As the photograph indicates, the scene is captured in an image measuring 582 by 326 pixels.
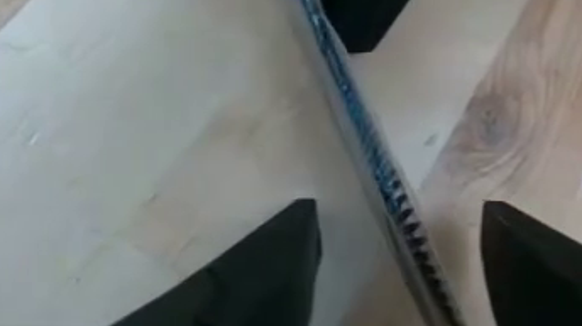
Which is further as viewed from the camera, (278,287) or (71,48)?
(71,48)

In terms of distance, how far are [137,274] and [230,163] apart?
0.027 m

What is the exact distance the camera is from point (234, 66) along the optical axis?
11.5 centimetres

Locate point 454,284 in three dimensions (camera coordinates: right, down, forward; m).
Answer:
(0.034, 0.025, 0.113)

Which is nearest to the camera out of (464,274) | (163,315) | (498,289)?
(163,315)

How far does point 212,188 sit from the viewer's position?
111 millimetres

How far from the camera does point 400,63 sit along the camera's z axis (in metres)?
0.121

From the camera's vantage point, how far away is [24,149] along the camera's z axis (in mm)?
108

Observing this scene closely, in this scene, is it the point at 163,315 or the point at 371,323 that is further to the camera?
the point at 371,323

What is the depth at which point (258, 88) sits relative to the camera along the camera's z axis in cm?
11.5

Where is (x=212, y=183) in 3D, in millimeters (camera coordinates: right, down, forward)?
(-15, 4, 111)

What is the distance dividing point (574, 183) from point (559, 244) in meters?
0.047

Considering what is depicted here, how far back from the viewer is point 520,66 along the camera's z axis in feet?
0.408

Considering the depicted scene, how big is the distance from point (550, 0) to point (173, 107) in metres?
0.094

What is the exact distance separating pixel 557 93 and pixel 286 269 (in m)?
0.084

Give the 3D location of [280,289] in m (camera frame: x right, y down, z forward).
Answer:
(-0.001, 0.017, 0.076)

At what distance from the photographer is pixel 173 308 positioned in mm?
66

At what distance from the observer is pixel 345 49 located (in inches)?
4.69

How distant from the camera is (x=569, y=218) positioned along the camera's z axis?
11.9 centimetres

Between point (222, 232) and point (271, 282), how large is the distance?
38mm

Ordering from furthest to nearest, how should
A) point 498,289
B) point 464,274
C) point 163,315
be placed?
point 464,274 → point 498,289 → point 163,315

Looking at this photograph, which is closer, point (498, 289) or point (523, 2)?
point (498, 289)
